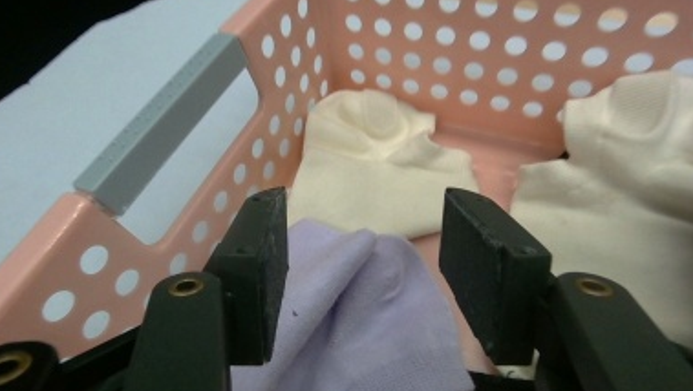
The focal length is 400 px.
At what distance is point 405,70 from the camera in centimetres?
19.7

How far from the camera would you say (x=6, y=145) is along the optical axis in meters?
0.259

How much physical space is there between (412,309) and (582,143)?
0.303 feet

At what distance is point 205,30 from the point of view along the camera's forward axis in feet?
1.031

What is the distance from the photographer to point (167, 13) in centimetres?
33.2

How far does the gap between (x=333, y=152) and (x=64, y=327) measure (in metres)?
0.125

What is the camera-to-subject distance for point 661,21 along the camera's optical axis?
0.466 feet

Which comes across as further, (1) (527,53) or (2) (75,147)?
(2) (75,147)

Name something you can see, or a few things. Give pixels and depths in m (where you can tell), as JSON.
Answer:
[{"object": "pink basket", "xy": [174, 207]}, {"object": "lilac sock", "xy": [350, 344], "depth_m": 0.129}]

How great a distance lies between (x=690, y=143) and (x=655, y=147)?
0.010 metres

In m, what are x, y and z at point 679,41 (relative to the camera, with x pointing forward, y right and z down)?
(0.144, 0.118, -0.055)

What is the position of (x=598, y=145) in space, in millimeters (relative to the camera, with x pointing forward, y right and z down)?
(152, 95, -19)

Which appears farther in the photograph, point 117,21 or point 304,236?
point 117,21

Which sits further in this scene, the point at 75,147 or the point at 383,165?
the point at 75,147

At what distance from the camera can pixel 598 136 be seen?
0.498 feet

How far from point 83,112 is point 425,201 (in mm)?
246

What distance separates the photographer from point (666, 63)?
0.150 meters

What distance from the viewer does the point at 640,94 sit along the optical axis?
15.0 centimetres
